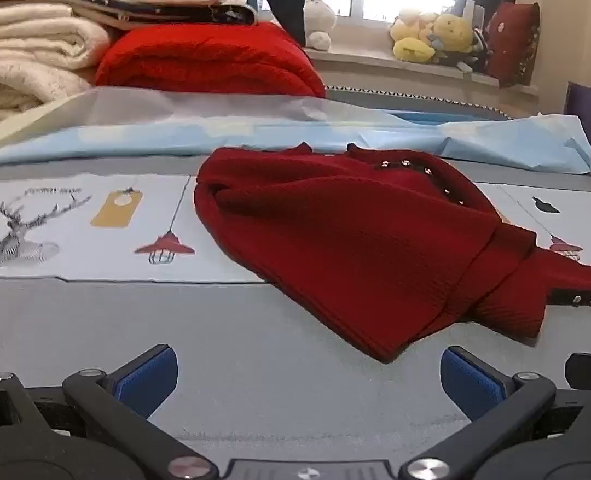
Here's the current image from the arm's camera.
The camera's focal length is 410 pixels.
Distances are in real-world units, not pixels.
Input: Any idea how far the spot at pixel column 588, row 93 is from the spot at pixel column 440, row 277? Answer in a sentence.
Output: Going straight from the spot at pixel column 588, row 93 to the spot at pixel column 440, row 277 covers 136.3 cm.
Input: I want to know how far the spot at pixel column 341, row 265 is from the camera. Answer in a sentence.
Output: The camera is separated from the spot at pixel column 341, row 265 by 47.2 cm.
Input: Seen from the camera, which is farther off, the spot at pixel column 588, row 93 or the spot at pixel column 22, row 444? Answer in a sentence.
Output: Of the spot at pixel column 588, row 93 and the spot at pixel column 22, row 444, the one sitting further away is the spot at pixel column 588, row 93.
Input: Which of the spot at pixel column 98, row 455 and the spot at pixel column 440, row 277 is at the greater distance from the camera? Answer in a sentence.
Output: Of the spot at pixel column 98, row 455 and the spot at pixel column 440, row 277, the one farther from the camera is the spot at pixel column 440, row 277.
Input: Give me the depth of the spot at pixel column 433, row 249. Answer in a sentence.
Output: The estimated depth of the spot at pixel column 433, row 249 from the camera is 45.6 cm.
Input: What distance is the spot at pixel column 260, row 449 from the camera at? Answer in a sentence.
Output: From the viewpoint of this photo, the spot at pixel column 260, row 449 is 28.6 cm away.
